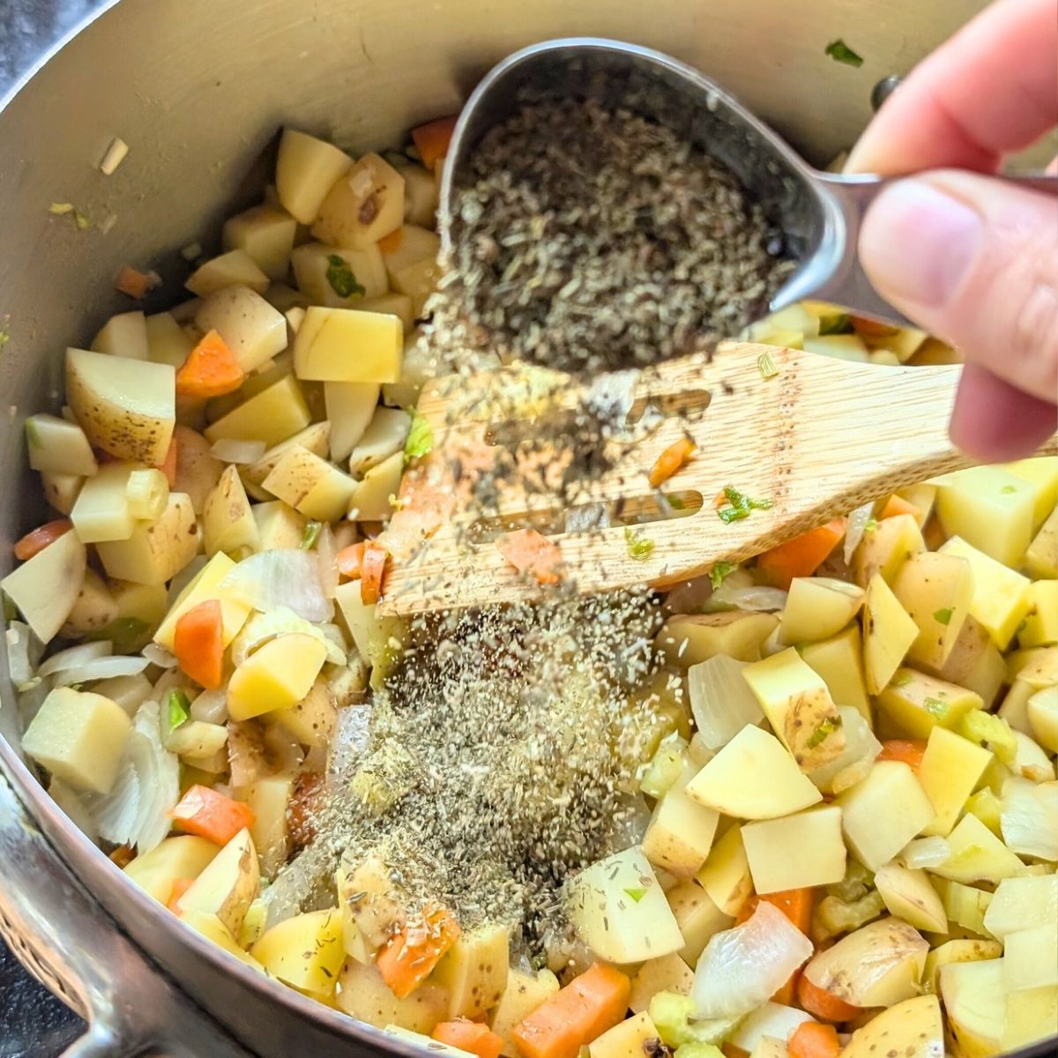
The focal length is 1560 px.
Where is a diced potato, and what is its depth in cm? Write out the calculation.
Position in the image: (753, 778)
Opposite edges: (695, 776), (811, 783)
Span in the image = sqrt((811 - 695)**2 + (783 - 776)**2) = 116 px
Real span ~ 2.0 cm
Distance from the camera = focal length * real span / span in the image = 1560 * 2.0 / 116 = 26.9 cm
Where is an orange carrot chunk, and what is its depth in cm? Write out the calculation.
Position in the image: (417, 950)
Opposite edges: (387, 984), (450, 912)
Span in the image = sqrt((450 - 387)**2 + (984 - 912)**2) = 96 px
Real span ~ 1.6 cm
Distance from the camera = focal length * real span / span in the image = 1560 * 1.6 / 96 = 26.0 cm
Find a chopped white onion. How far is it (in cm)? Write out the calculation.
Position in the image: (748, 964)
Opposite edges: (695, 1010), (793, 924)
Span in the image = sqrt((793 - 695)**2 + (1010 - 924)**2) = 130 px
Real span ~ 2.2 cm
Distance from the camera = focal length * real span / span in the image = 1560 * 2.2 / 130 = 26.4 cm
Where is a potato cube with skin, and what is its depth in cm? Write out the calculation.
Position in the image: (798, 708)
Opposite edges: (768, 659), (830, 761)
Span in the image = sqrt((830 - 768)**2 + (761 - 659)**2) = 119 px
Real span ~ 2.1 cm
Distance from the camera = focal length * real span / span in the image = 1560 * 2.1 / 119 = 27.5 cm
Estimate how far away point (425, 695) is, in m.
0.287
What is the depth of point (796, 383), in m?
0.280
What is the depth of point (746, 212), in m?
0.242
